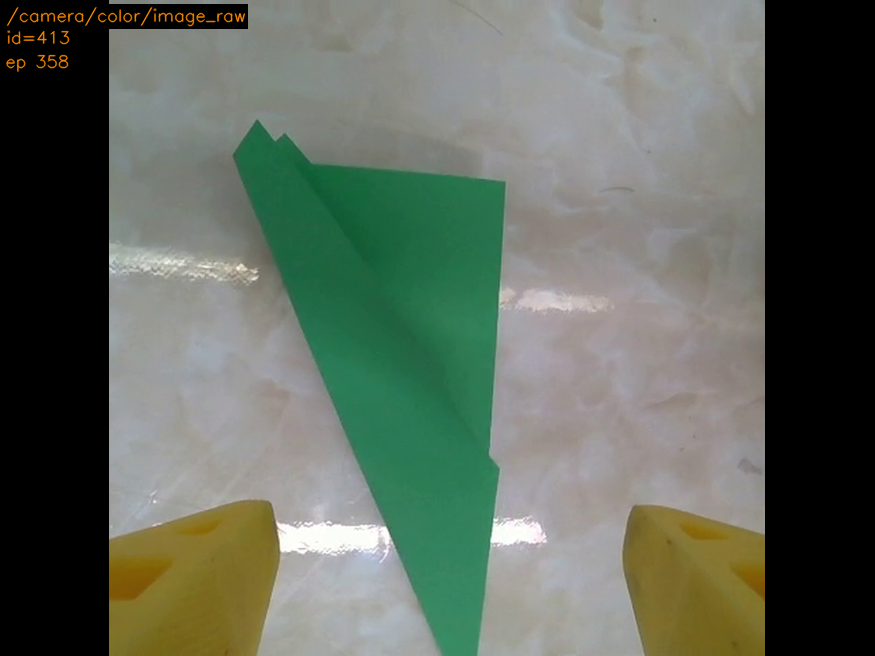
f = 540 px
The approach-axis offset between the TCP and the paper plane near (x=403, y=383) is 0.080 metres.
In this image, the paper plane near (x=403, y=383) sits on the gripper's left.
